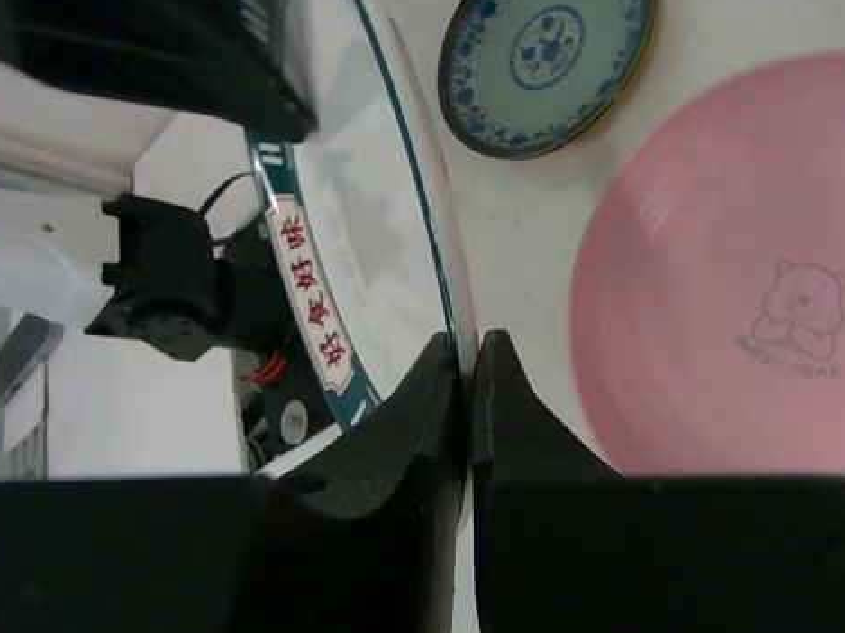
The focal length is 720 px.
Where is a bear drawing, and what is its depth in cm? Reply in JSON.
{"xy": [802, 320], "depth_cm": 29.1}
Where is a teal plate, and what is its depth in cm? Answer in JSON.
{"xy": [550, 33], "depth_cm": 41.9}
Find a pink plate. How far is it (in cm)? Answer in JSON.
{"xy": [822, 284], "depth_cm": 28.8}
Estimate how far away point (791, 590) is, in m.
0.030
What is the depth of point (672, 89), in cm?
36.7
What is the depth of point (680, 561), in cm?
3.1
